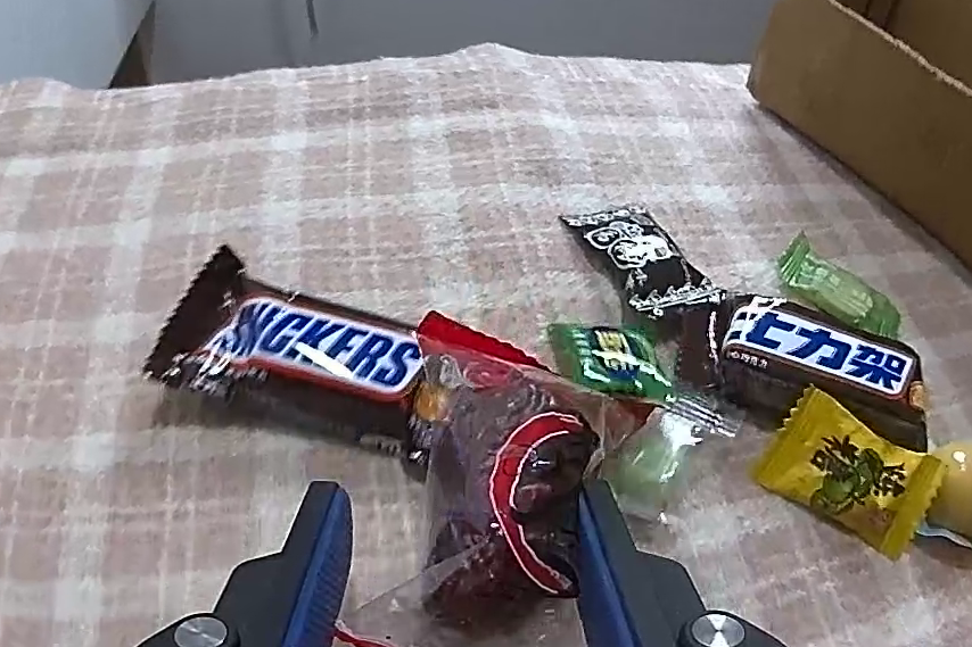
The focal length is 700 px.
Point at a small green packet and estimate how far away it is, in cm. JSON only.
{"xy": [608, 357], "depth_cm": 16.9}
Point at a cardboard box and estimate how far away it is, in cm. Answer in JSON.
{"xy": [892, 65], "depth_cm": 20.1}
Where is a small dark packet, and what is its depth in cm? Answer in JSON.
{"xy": [759, 351], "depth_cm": 16.2}
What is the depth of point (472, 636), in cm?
12.2
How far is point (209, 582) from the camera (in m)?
0.134
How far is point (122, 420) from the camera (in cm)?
15.7
